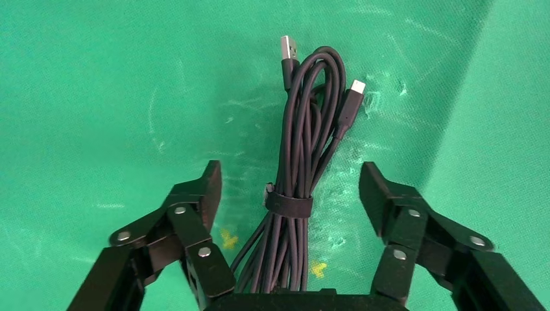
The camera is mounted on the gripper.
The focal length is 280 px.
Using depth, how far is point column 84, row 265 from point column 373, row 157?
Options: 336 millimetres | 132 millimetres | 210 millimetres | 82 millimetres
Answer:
210 millimetres
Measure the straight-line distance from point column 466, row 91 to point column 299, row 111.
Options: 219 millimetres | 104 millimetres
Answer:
104 millimetres
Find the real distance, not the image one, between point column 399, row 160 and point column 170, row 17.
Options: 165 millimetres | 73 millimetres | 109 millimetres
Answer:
165 millimetres
